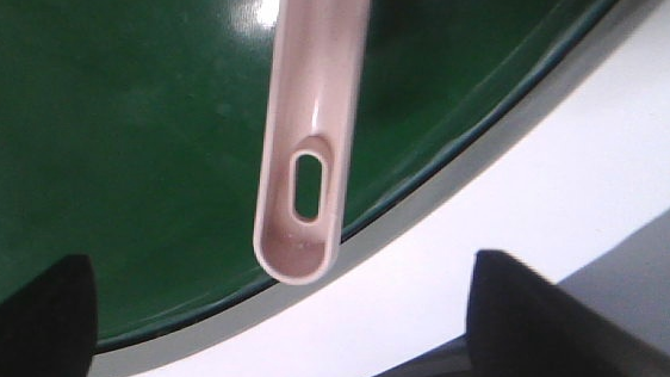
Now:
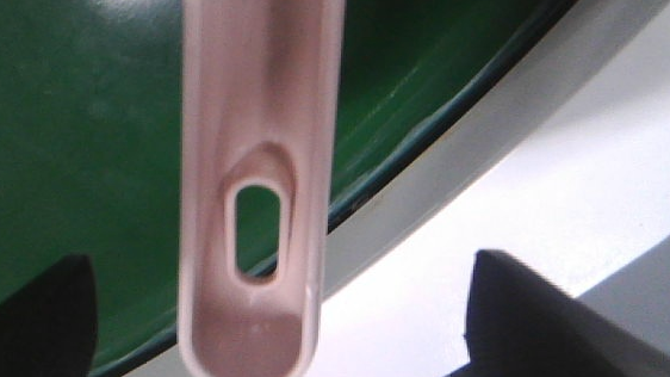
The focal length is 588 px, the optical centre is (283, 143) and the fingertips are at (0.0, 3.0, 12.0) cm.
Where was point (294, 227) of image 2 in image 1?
[330, 186]
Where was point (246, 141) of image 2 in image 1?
[305, 130]
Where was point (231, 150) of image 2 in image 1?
[296, 135]
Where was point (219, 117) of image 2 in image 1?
[290, 114]
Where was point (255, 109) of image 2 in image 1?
[312, 111]
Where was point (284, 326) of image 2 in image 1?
[317, 246]
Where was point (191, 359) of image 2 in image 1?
[258, 253]
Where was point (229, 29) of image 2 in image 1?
[300, 62]
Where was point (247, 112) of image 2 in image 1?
[307, 113]
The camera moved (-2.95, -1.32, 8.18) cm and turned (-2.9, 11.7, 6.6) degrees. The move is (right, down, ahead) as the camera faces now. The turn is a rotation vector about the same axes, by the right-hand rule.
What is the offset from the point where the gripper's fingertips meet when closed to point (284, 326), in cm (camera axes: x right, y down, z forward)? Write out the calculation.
In image 1: (317, 246)
Lens distortion: small
Corrected for the turn = (317, 246) rotated by (2.9, -11.7, -6.6) degrees = (207, 219)
Shift in y = 219 - 326 = -107 px
Pixels from centre = 219 - 143 = 76 px
Depth = (focal length * move down - pixels from centre * move ahead) / shift = (588 * (-1.32) - 76 * 8.18) / (-107) = (-776.16 - 621.68) / (-107) = -1397.84 / (-107) = 13.1 cm
Right of the camera = (x - centre x) * depth / focal length = (284 - 283) * 13.1 / 588 = 0.0 cm
Down from the camera = (y - centre y) * depth / focal length = (326 - 143) * 13.1 / 588 = 4.1 cm
From the fingertips = (right, down, depth) - fingertips = (0.0, 4.1, 13.1) - (0.0, 3.0, 12.0) = (0.0, 1.1, 1.1) cm
Between the fingers? maybe
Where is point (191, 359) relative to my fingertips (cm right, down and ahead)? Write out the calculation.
In image 1: (258, 253)
Lens distortion: small
Corrected for the turn = (258, 253) rotated by (2.9, -11.7, -6.6) degrees = (147, 234)
Shift in y = 234 - 359 = -125 px
Pixels from centre = 234 - 143 = 91 px
Depth = (focal length * move down - pixels from centre * move ahead) / shift = (588 * (-1.32) - 91 * 8.18) / (-125) = (-776.16 - 744.38) / (-125) = -1520.54 / (-125) = 12.2 cm
Right of the camera = (x - centre x) * depth / focal length = (191 - 283) * 12.2 / 588 = -1.9 cm
Down from the camera = (y - centre y) * depth / focal length = (359 - 143) * 12.2 / 588 = 4.5 cm
From the fingertips = (right, down, depth) - fingertips = (-1.9, 4.5, 12.2) - (0.0, 3.0, 12.0) = (-1.9, 1.5, 0.2) cm
Between the fingers? maybe
